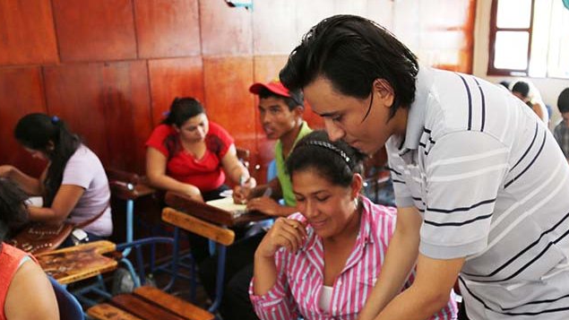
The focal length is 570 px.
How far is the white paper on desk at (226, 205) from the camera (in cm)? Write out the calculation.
Opposite edges: (211, 200), (244, 213)
Real size ≈ 17.3 cm
Apparent size = √((244 - 211)² + (213 - 200)²) = 35 px
Distance from the camera = focal length · real size / apparent size = 570 · 17.3 / 35 = 281.7 cm
